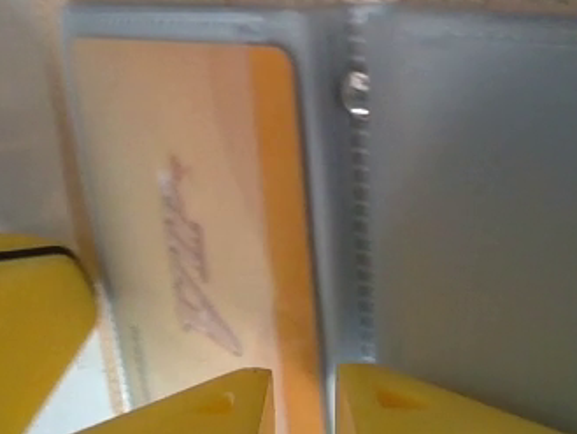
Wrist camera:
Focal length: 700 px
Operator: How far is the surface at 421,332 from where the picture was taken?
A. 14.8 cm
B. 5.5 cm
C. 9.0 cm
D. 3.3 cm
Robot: C
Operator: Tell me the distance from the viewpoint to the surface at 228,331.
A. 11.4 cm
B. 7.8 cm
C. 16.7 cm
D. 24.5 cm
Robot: A
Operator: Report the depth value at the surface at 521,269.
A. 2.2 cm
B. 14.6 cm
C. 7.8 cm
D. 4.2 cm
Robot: C
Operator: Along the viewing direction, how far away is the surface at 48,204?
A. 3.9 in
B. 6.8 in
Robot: B
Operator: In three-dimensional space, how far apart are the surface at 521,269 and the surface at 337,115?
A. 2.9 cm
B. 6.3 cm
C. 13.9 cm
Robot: A
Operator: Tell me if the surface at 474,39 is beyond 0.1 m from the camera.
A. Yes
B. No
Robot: B
